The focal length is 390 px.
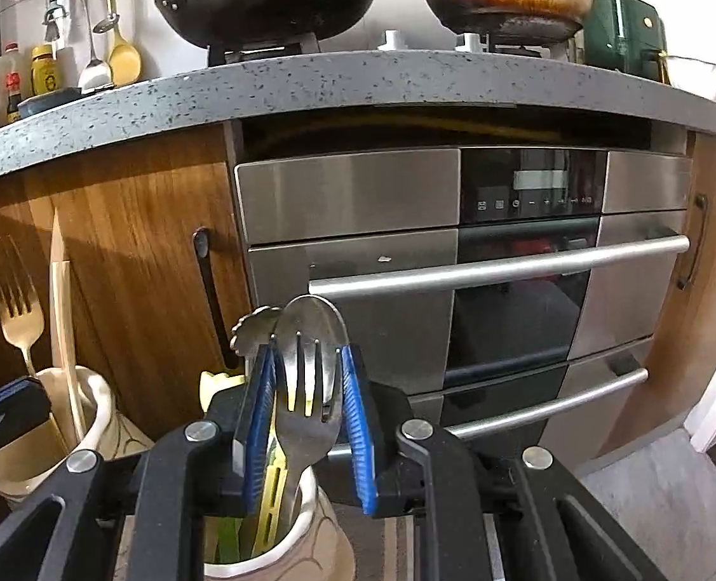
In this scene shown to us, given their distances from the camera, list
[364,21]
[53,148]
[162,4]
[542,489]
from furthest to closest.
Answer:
[364,21] > [162,4] > [53,148] > [542,489]

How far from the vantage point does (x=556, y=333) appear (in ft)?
1.503

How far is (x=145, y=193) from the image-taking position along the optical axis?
0.300m

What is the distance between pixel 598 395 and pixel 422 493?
52.6 cm

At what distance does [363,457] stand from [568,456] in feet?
2.390

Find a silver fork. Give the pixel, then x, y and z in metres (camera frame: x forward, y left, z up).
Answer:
(307, 393), at (0.128, 0.016, -0.035)

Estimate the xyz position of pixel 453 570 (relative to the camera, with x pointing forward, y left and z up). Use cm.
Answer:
(4.8, -1.6, -4.3)

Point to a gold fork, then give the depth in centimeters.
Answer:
(21, 320), 15.1 centimeters

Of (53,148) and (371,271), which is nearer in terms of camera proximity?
(53,148)

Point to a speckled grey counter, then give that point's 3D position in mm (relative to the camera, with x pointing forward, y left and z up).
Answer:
(310, 88), at (258, 31, 148)

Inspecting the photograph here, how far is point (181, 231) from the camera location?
32.3cm

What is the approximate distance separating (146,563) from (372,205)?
32.4cm

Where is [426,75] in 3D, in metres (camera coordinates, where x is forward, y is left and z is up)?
(0.266, -0.058, 0.163)

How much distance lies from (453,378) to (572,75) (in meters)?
0.357

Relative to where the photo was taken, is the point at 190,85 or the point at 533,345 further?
the point at 533,345

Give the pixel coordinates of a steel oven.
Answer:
(457,260)

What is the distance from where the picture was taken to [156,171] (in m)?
0.292

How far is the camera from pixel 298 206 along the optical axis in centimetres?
33.0

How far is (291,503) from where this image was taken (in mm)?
153

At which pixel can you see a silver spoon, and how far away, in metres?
[314,317], 0.144 metres

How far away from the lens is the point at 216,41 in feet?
1.433

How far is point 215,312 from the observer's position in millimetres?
344
